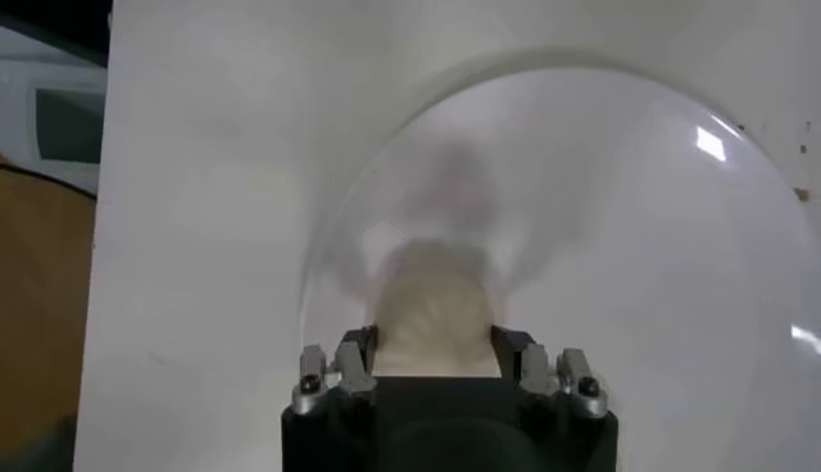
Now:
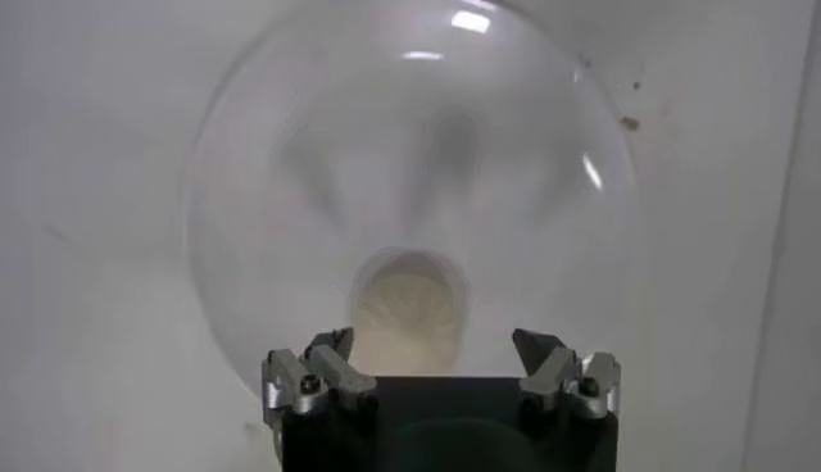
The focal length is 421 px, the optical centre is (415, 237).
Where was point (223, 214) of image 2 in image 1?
[344, 327]
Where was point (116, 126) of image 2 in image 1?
[222, 231]
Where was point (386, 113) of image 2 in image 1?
[521, 195]
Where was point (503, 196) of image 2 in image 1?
[662, 281]
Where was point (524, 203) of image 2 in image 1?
[687, 286]
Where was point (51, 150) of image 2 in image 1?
[158, 263]
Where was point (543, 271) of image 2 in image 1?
[716, 367]
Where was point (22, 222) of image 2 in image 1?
[129, 343]
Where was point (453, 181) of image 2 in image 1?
[601, 267]
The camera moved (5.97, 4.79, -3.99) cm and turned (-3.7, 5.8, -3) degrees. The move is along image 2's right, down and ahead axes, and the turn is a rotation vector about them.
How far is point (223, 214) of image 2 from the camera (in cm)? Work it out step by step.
In image 1: (344, 327)
Lens distortion: small
With the camera's turn undone = (344, 327) rotated by (3.7, -5.8, 3) degrees = (296, 296)
Parallax in y = 296 - 214 = 82 px
Pixels from centre = 296 - 237 = 59 px
Depth = (focal length * move down - pixels from centre * move ahead) / parallax = (421 * 4.79 - 59 * (-3.99)) / 82 = (2016.59 - (-235.41)) / 82 = 2252 / 82 = 27.5 cm
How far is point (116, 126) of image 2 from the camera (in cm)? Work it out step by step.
In image 1: (222, 231)
Lens distortion: small
With the camera's turn undone = (222, 231) rotated by (3.7, -5.8, 3) degrees = (168, 191)
Parallax in y = 191 - 126 = 65 px
Pixels from centre = 191 - 237 = -46 px
Depth = (focal length * move down - pixels from centre * move ahead) / parallax = (421 * 4.79 - (-46) * (-3.99)) / 65 = (2016.59 - 183.54) / 65 = 1833.05 / 65 = 28.2 cm
